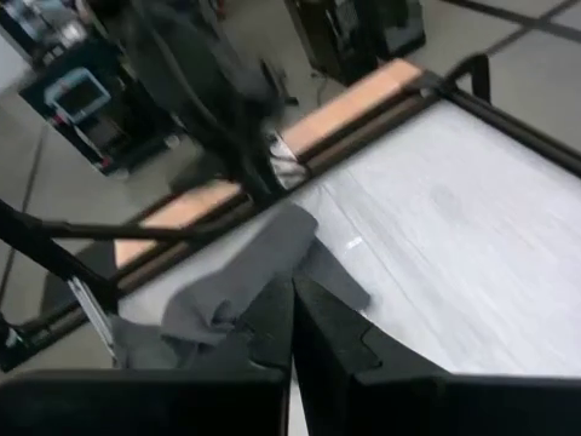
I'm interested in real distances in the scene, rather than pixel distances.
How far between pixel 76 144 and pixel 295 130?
90.71 inches

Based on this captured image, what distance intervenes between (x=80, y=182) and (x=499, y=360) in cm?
321.3

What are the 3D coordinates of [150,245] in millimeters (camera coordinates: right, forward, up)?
(-288, 782, -56)

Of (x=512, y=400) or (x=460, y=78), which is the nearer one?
(x=512, y=400)

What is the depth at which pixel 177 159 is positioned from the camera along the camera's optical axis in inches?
101.51

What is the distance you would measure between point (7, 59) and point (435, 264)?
5.126 metres

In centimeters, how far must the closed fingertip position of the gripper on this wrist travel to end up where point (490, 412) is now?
7.4

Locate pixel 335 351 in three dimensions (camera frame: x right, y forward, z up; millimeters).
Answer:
(8, 67, -23)

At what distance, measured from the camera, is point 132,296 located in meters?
0.732

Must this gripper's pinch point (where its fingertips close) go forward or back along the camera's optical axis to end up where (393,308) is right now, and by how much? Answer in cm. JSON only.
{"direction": "forward", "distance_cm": 41.1}

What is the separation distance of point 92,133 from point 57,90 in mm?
371

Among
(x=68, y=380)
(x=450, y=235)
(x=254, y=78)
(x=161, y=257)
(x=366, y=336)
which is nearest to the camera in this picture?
(x=68, y=380)

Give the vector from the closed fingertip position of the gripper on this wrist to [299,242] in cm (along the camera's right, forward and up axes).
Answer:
(1.1, 49.2, -1.9)

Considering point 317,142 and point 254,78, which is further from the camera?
point 317,142

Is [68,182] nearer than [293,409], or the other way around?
[293,409]

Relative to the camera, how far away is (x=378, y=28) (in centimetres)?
208.2

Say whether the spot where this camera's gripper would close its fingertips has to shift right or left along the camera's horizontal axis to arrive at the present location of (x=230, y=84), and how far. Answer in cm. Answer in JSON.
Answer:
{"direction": "left", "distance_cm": 5.9}

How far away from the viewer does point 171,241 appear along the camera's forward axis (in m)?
0.697

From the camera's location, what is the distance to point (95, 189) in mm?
2813

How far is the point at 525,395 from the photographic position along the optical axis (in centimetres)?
3.7

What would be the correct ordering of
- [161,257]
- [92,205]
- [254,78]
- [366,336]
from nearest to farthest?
[366,336] → [254,78] → [161,257] → [92,205]

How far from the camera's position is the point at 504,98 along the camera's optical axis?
1.771 m

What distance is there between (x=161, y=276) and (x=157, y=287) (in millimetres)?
23

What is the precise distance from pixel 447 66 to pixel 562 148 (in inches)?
66.81

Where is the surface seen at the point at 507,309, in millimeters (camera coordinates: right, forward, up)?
(247, 468, -105)

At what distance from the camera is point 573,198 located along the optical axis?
51.9 centimetres

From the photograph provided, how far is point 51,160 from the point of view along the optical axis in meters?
3.530
